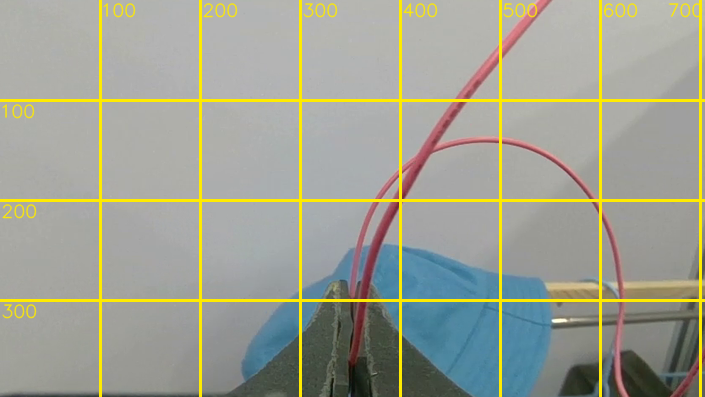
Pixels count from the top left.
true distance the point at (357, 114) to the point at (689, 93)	0.441 metres
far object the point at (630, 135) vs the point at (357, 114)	The point at (630, 135)
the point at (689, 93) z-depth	0.682 metres
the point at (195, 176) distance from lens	0.490 metres
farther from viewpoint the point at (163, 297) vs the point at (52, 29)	The point at (163, 297)
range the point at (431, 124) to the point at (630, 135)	0.273 metres
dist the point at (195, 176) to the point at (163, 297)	0.116 metres
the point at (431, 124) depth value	0.569 metres
